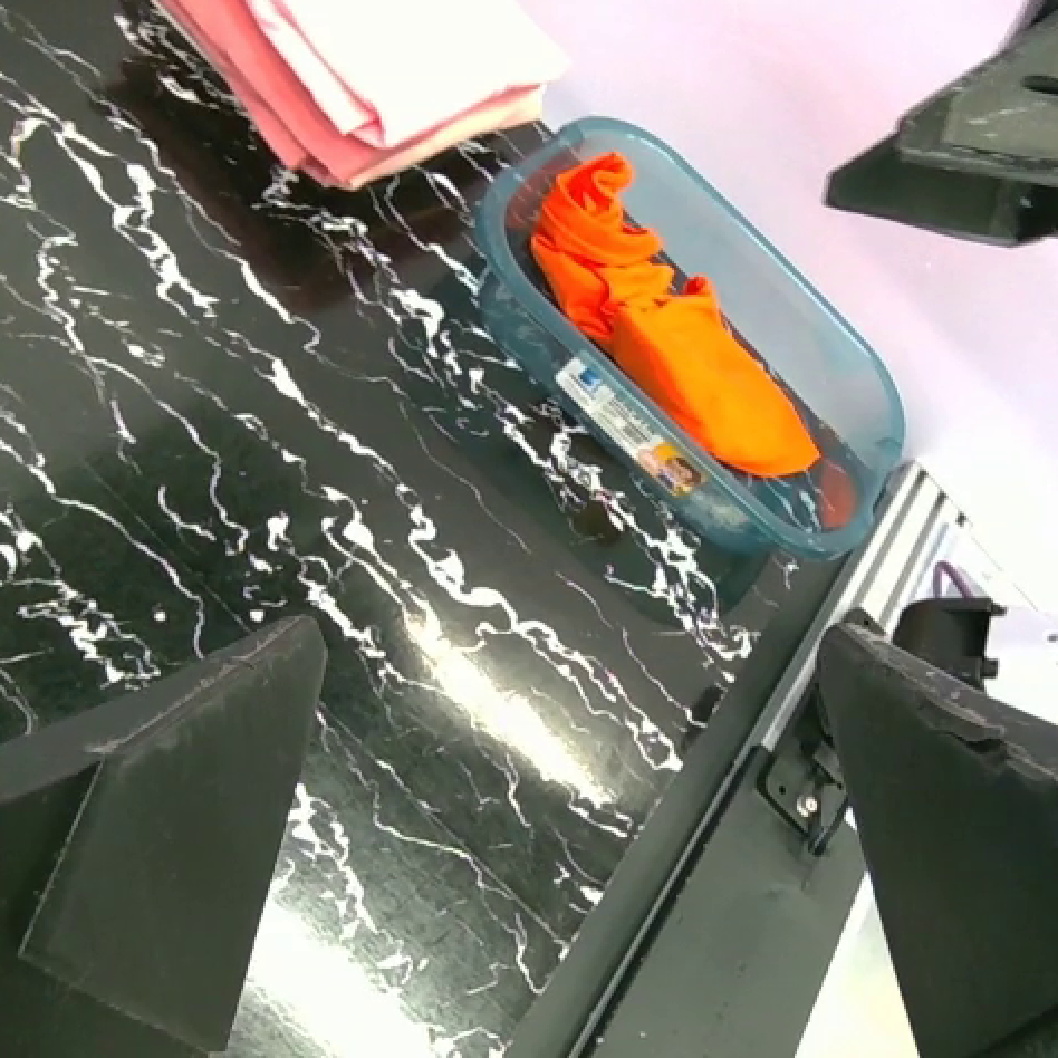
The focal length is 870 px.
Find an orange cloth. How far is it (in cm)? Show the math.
Pixel: (670, 338)
Opposite edges: (557, 180), (759, 476)
Span in the image = sqrt((759 - 557)**2 + (476 - 180)**2) = 358 px
Real span ~ 28.0 cm
Distance = focal length * real span / span in the image = 870 * 28.0 / 358 = 68.0 cm
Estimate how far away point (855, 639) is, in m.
0.14
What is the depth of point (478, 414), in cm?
61.1
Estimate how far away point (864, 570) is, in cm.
75.7
